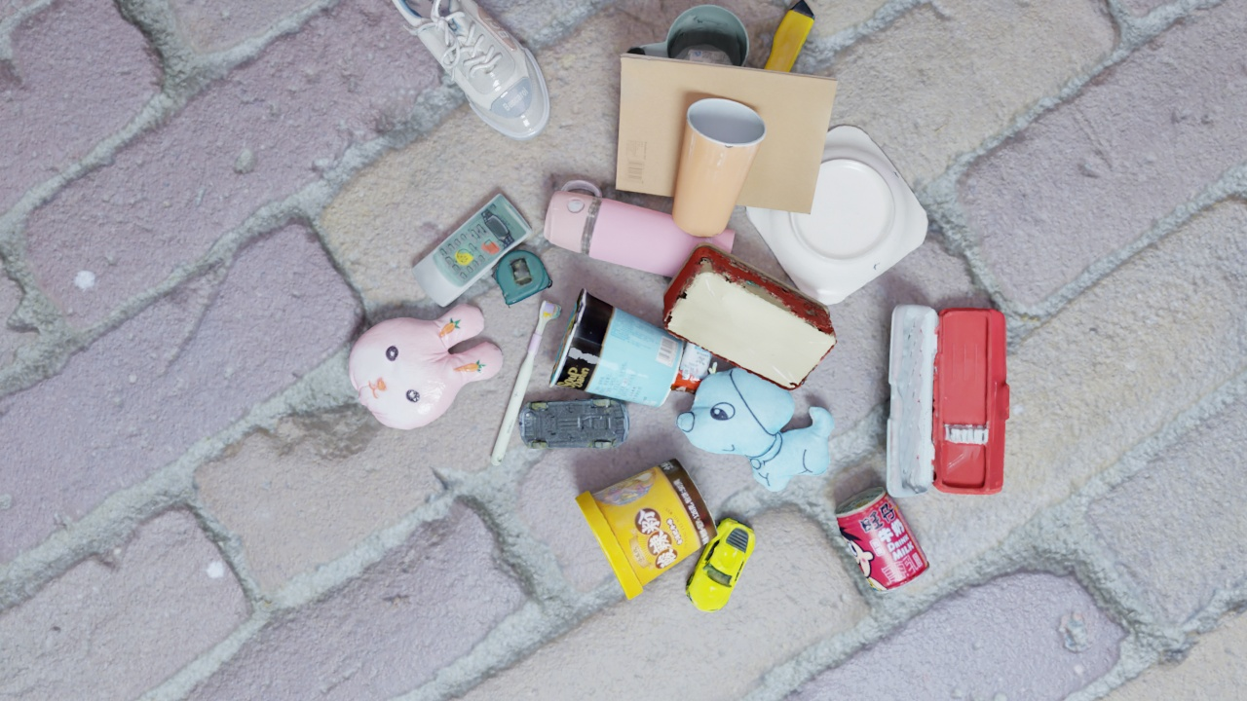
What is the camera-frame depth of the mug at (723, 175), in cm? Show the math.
Opposite edges: (729, 99), (707, 237)
Physical span across the view ≈ 13.9 cm
Span in pixels = sqrt((729 - 707)^2 + (237 - 99)^2) = 140 px
Focal length ≈ 890 px
Distance from the camera = focal length * physical span / span in pixels = 890 * 13.9 / 140 = 88.4 cm
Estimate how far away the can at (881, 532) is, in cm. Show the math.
Opposite edges: (856, 494), (904, 584)
Physical span across the view ≈ 10.7 cm
Span in pixels = sqrt((904 - 856)^2 + (584 - 494)^2) = 102 px
Distance from the camera = focal length * physical span / span in pixels = 890 * 10.7 / 102 = 93.4 cm
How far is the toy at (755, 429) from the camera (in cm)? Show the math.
Opposite edges: (696, 390), (827, 467)
Physical span across the view ≈ 16.3 cm
Span in pixels = sqrt((827 - 696)^2 + (467 - 390)^2) = 152 px
Distance from the camera = focal length * physical span / span in pixels = 890 * 16.3 / 152 = 95.4 cm
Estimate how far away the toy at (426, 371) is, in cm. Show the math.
Opposite edges: (352, 386), (485, 320)
Physical span across the view ≈ 16.1 cm
Span in pixels = sqrt((485 - 352)^2 + (386 - 320)^2) = 148 px
Distance from the camera = focal length * physical span / span in pixels = 890 * 16.1 / 148 = 96.8 cm
